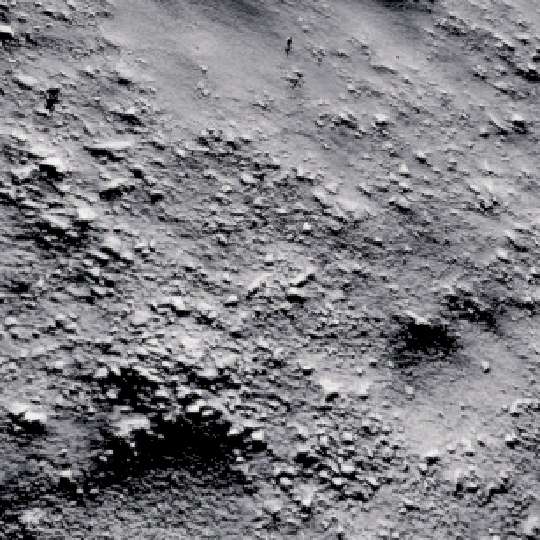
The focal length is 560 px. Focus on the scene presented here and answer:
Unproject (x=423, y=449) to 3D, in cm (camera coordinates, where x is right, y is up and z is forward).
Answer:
(64, -75, 241)

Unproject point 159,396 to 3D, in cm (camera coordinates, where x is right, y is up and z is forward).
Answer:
(-42, -47, 210)

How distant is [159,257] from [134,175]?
466 mm

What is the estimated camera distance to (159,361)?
218 cm

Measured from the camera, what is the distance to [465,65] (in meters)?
4.39

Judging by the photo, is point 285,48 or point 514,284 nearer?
point 514,284

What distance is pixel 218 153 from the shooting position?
291 cm

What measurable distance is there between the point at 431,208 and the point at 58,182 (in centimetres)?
207

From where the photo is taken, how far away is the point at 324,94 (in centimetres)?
352

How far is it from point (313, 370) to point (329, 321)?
277 millimetres

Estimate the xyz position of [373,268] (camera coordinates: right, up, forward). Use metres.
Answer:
(0.52, 0.01, 2.89)

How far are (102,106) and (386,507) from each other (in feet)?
7.31

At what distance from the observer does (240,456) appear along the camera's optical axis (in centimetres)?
210

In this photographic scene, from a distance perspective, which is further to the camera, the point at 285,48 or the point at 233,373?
the point at 285,48

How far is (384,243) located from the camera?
9.90 feet

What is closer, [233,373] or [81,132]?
[233,373]

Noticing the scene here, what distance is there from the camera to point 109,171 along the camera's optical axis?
8.46ft

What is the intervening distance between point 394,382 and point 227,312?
2.67ft

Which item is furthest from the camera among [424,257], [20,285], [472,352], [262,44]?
[262,44]

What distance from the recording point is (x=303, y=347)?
2468mm

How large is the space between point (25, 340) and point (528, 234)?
2.93 metres

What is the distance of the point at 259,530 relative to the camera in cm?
198

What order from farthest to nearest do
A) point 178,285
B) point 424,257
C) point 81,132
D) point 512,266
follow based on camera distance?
point 512,266 → point 424,257 → point 81,132 → point 178,285
